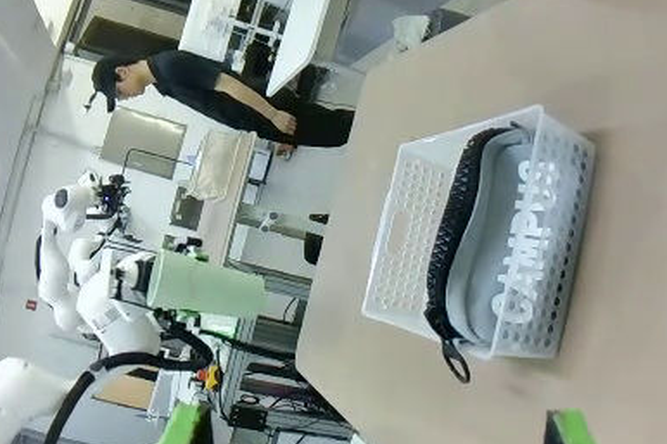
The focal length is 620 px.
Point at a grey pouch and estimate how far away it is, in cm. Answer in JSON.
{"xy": [474, 227], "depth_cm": 52.5}
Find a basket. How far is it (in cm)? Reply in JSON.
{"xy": [555, 178], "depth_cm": 49.8}
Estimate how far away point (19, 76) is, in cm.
421.3
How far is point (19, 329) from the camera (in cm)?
479.1
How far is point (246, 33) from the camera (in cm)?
423.3
